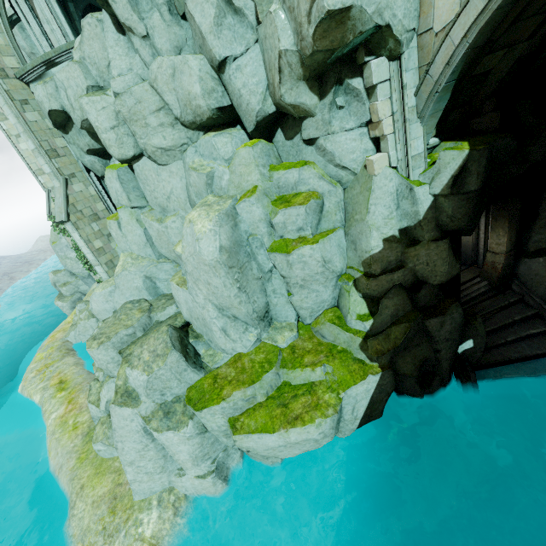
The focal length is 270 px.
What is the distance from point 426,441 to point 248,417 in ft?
20.0

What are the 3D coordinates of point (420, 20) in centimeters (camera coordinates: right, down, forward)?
(330, -568, 613)

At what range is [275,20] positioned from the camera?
20.9ft

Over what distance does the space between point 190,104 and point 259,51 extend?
2.74m

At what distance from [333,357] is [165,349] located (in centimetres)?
557

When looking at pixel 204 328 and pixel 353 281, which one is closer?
pixel 353 281

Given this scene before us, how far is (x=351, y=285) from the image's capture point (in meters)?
9.13

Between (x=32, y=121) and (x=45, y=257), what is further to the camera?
(x=45, y=257)

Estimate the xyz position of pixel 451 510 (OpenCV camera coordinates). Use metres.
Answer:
(4.89, 6.51, 7.48)

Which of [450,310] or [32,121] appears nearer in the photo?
[450,310]

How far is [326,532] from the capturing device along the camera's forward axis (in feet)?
26.2

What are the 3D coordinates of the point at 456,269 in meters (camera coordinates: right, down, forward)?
(5.92, -0.12, 8.79)

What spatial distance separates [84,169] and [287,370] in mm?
14264

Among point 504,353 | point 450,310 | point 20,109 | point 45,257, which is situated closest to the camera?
point 450,310

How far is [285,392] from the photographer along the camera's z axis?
355 inches

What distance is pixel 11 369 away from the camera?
28.0m

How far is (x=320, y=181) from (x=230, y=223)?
323cm

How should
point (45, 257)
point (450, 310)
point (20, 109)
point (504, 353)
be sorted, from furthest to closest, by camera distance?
point (45, 257)
point (20, 109)
point (504, 353)
point (450, 310)

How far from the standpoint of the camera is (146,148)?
1052cm

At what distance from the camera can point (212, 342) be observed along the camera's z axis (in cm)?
1037

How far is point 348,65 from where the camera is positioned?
22.3 feet

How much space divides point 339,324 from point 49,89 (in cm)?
1469

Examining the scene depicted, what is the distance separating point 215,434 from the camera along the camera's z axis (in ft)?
29.7
